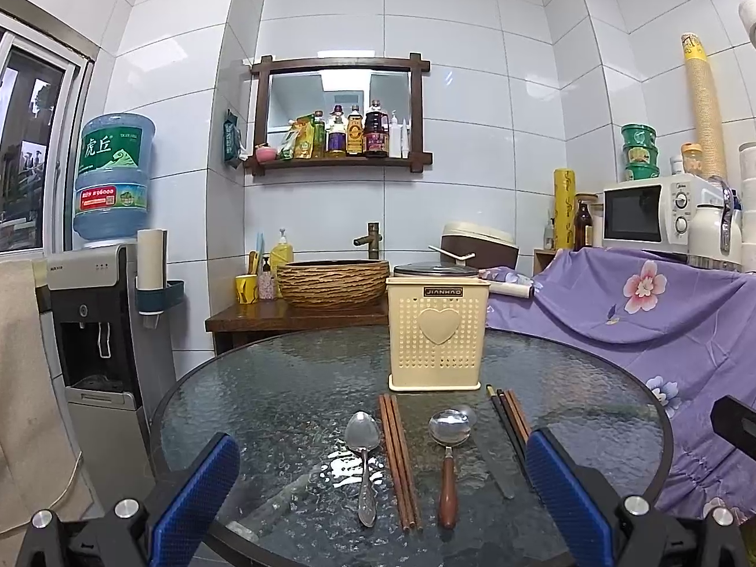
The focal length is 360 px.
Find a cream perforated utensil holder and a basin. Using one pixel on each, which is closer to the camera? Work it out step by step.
Cream perforated utensil holder: at (437, 335), depth ≈ 48.7 cm
Basin: at (333, 282), depth ≈ 105.0 cm
Depths: 48.7 < 105.0
Closer to the camera: cream perforated utensil holder
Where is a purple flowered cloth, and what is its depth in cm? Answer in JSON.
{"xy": [675, 334], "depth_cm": 65.4}
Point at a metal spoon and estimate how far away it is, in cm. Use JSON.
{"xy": [363, 462], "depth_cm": 33.2}
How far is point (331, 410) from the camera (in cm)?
45.2
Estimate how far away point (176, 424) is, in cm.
39.0
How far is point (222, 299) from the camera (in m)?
1.161
